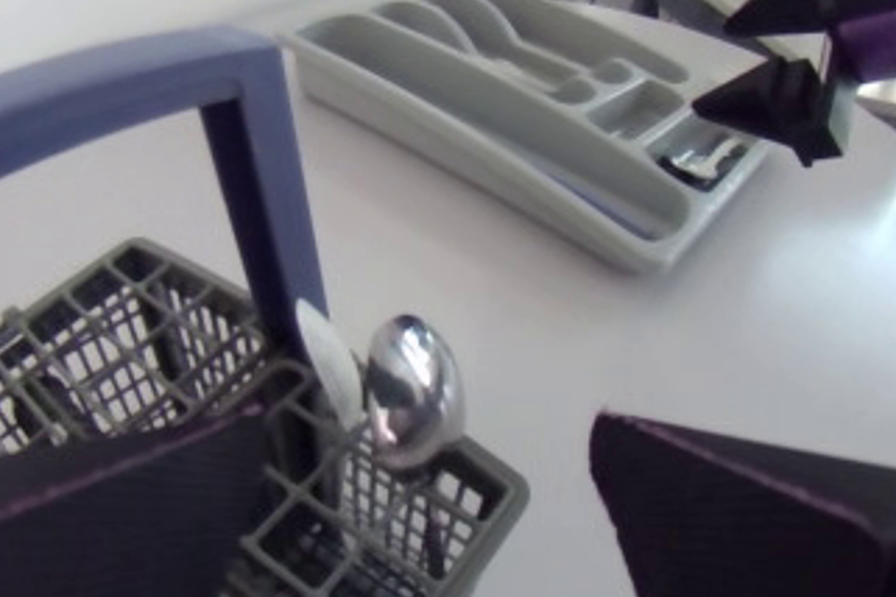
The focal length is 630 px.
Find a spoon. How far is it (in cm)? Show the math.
Location: (411, 389)
Edge pixels: (393, 319), (428, 457)
Span in pixels = √((428 − 393)² + (457 − 319)²) = 142 px
Real span ≈ 3.1 cm
Depth = focal length × real span / span in pixels = 630 × 3.1 / 142 = 13.8 cm
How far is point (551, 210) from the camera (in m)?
0.390
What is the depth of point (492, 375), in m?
0.315
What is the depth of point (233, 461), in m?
0.090
